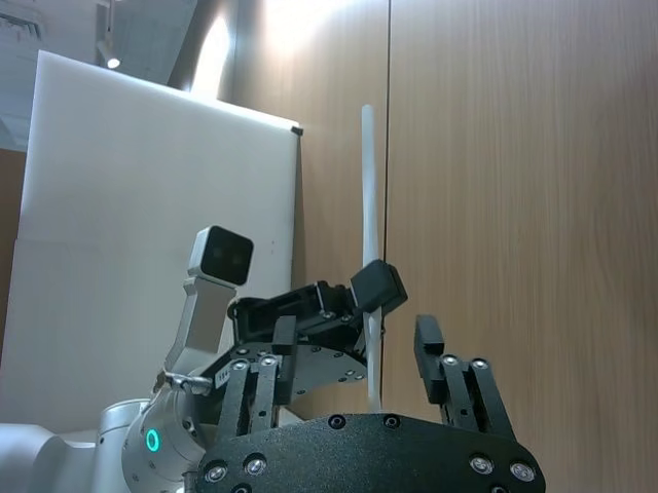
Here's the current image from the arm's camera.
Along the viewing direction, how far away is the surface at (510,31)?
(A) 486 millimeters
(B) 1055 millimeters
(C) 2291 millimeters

A

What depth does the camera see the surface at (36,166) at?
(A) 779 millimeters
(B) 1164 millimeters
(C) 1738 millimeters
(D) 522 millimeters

A

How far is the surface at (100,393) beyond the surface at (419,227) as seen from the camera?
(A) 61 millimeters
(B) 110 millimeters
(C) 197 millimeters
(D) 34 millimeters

C

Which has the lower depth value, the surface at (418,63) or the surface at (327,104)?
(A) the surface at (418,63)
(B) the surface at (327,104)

A

